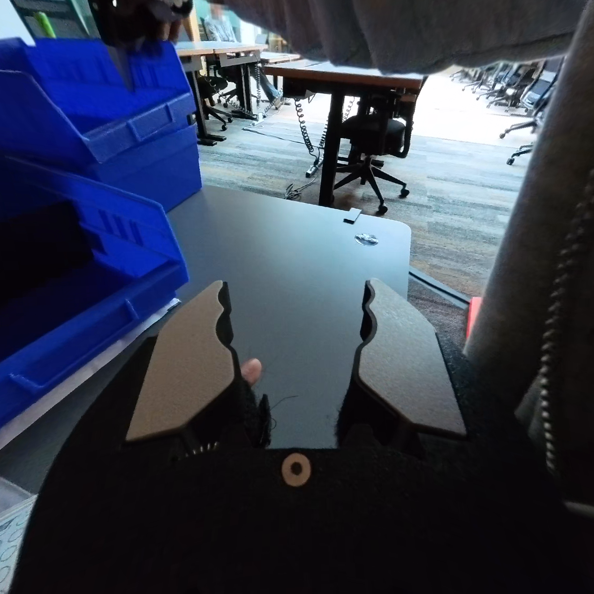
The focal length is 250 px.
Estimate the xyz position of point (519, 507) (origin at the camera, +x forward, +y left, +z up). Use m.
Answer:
(0.047, -0.042, -0.040)

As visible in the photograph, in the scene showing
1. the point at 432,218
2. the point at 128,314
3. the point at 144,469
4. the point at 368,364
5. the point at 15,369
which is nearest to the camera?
the point at 144,469

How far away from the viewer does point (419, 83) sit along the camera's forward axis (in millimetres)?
1102

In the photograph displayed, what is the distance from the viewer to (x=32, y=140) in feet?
0.894

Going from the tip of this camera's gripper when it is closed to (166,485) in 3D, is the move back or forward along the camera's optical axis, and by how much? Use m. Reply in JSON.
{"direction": "back", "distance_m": 0.097}

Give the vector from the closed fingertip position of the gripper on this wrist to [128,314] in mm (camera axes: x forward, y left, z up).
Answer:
(68, 144, -23)

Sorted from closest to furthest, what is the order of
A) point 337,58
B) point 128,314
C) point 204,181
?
point 128,314, point 337,58, point 204,181

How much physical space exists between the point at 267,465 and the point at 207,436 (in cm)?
2.5

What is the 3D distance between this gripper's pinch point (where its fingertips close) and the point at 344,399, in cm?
11.7

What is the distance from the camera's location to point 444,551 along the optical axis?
0.040 meters

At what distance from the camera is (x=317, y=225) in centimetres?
39.4

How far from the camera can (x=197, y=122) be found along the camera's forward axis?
2.829 meters

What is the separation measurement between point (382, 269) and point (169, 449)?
0.307 meters

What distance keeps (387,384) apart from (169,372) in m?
0.064

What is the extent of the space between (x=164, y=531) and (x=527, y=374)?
0.199 meters

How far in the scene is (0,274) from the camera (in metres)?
0.244

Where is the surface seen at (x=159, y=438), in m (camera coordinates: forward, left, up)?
(0.059, 0.033, -0.034)

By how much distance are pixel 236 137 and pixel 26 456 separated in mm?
3541

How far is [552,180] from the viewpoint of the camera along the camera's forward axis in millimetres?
115

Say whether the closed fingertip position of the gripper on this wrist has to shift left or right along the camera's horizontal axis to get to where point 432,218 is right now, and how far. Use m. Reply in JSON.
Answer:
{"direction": "right", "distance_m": 0.989}

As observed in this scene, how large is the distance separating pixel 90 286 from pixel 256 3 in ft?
1.170

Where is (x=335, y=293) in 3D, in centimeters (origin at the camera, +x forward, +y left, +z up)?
(28.9, -4.4, 0.4)

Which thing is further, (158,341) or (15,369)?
(15,369)

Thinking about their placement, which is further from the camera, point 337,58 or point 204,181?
point 204,181

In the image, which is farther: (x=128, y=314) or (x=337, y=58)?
(x=337, y=58)

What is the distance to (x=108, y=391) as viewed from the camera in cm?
7.0

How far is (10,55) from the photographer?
38.9cm
